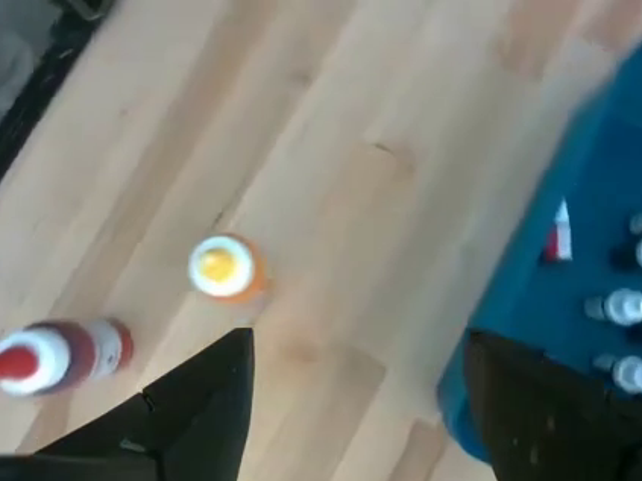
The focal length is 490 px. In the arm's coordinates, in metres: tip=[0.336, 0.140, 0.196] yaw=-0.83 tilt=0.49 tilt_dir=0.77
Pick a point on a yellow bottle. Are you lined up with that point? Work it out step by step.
Yellow bottle: at (220, 267)
Spot straight below the gripper: (342, 343)
Gap right in the picture ≈ -0.056 m
Gap up in the picture ≈ 0.034 m
Picture right, in the arm's axes = (cos(yaw), sin(yaw)) = (cos(-0.83), sin(-0.83)) = (0.675, -0.738)
Picture up, in the arm's axes = (-sin(yaw), cos(yaw)) = (0.738, 0.675)
Move = gap right × picture right + gap up × picture up = -0.056 × (0.675, -0.738) + 0.034 × (0.738, 0.675) = (-0.013, 0.064) m
New position = tip + move = (0.336, 0.140) + (-0.013, 0.064) = (0.323, 0.204) m
Distance to move = √((-0.013)² + 0.064²) = 0.065 m
Lined up (within 0.02 m)? 0.065 ≥ 0.02, so no
